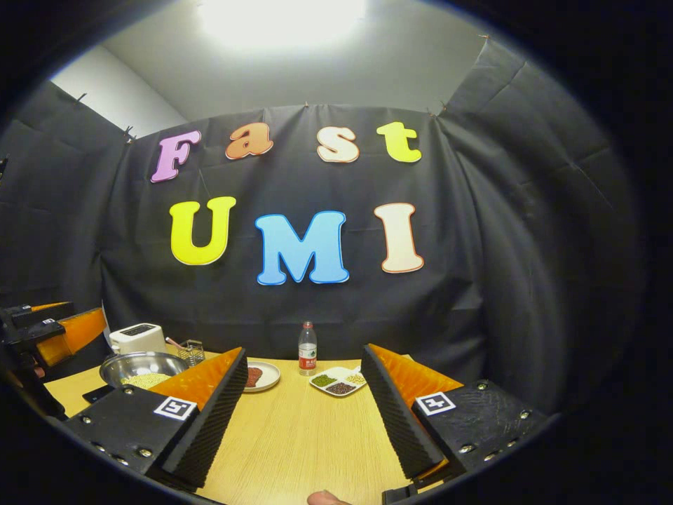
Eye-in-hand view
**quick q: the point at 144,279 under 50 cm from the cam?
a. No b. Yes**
a

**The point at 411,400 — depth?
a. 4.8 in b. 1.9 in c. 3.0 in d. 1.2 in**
c

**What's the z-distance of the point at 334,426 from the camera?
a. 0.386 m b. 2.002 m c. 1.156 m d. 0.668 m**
a

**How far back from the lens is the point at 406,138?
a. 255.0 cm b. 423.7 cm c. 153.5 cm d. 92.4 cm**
d

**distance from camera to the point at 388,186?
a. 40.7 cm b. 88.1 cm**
b

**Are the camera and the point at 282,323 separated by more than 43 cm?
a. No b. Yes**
b

